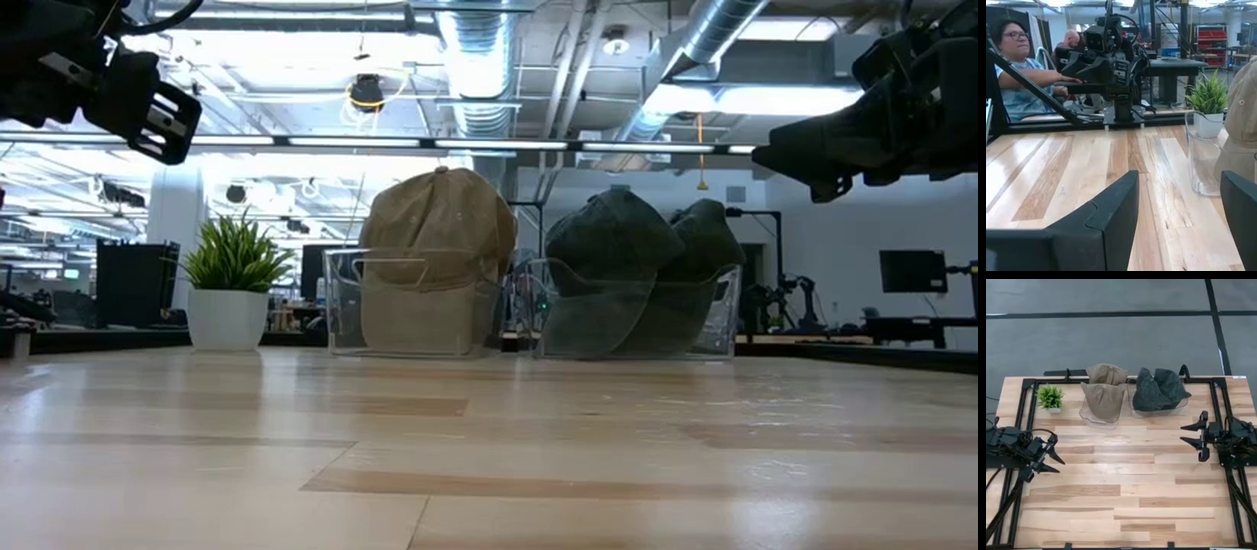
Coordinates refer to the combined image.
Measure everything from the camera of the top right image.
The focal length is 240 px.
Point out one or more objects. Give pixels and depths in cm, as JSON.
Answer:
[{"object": "table", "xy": [1081, 180], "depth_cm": 48.0}]

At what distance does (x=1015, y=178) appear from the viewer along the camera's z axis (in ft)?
1.677

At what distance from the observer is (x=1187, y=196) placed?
40.0 cm

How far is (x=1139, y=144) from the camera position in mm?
624

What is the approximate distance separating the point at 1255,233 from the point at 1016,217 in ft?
1.278

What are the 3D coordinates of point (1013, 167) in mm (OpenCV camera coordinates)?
(-226, 68, 556)

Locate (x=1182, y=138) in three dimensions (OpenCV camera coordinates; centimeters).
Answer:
(16.5, 0.7, 64.8)

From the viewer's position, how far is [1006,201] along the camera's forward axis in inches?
17.19

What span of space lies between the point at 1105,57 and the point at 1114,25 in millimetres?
101

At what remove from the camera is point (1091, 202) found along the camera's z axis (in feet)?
0.250

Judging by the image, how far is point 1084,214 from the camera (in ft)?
0.223

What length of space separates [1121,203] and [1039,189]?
0.422 metres

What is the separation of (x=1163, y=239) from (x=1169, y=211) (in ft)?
0.190

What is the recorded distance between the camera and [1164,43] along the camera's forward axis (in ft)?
5.048

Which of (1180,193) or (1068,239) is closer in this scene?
(1068,239)

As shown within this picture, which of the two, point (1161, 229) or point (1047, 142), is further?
point (1047, 142)

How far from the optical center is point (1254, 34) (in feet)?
13.435
